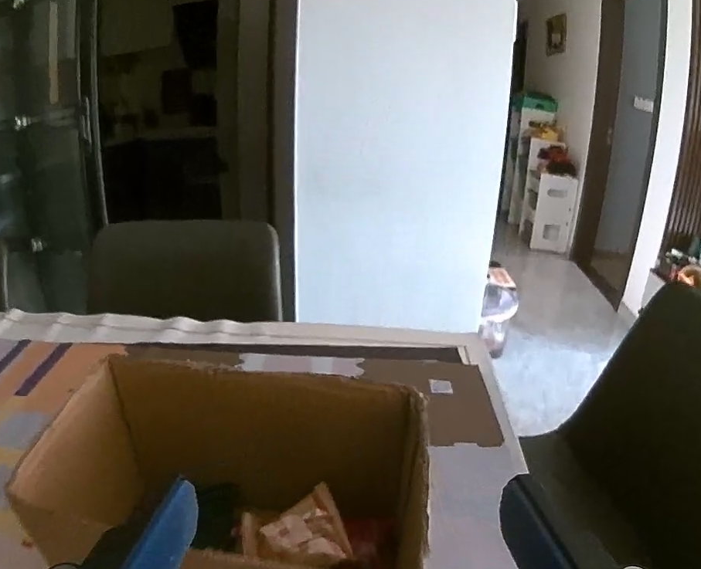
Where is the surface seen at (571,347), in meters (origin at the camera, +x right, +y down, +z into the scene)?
(1.084, 0.282, 2.147)

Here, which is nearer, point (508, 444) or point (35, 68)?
point (508, 444)

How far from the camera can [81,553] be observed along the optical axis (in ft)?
0.655

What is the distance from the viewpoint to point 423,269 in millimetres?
1457

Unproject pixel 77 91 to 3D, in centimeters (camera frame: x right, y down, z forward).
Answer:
(-94.3, -71.1, 138.3)

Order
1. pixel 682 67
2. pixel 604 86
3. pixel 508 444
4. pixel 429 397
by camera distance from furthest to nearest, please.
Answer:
pixel 604 86 → pixel 682 67 → pixel 429 397 → pixel 508 444

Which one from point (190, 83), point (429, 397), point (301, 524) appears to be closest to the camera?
point (301, 524)

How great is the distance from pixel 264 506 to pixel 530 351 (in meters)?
1.940

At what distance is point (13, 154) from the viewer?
1.499m

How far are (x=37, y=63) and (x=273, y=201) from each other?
1.095 metres

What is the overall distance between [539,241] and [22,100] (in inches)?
133.01

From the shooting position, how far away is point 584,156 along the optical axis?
3.098 meters

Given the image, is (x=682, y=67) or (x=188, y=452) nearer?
(x=188, y=452)

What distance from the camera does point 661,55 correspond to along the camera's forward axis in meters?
1.949

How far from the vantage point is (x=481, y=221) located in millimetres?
1384

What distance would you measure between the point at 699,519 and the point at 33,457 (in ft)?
2.360

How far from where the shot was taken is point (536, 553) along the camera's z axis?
8.3 centimetres

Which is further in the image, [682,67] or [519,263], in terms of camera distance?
[519,263]

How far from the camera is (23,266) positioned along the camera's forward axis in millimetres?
1678

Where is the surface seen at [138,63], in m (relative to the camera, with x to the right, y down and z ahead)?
(-1.632, -1.787, 3.202)

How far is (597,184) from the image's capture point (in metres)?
3.126

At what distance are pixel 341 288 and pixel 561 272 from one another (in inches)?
85.55

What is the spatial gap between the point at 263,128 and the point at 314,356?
3.446 feet
